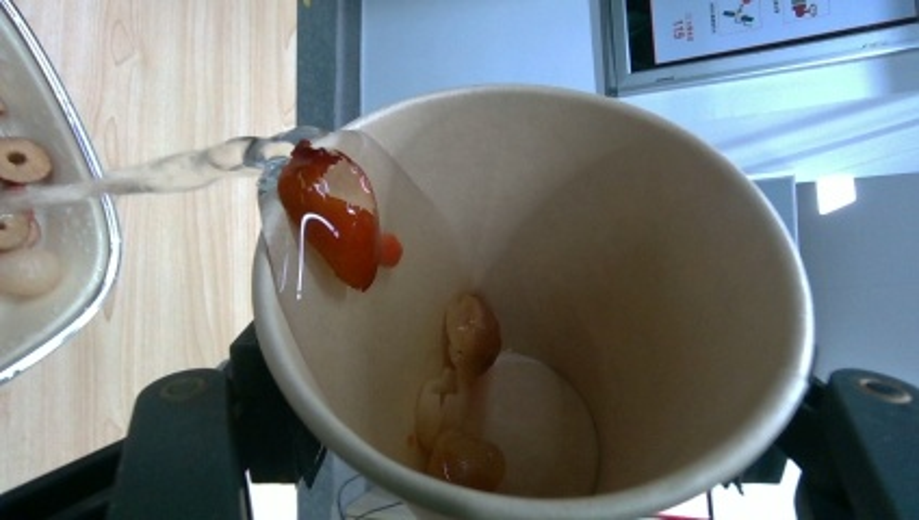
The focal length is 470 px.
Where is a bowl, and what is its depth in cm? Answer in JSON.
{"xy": [566, 211], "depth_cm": 12.4}
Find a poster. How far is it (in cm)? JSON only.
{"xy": [703, 27], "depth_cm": 130.5}
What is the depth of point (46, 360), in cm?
26.7
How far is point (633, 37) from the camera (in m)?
1.366
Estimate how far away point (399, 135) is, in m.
0.098
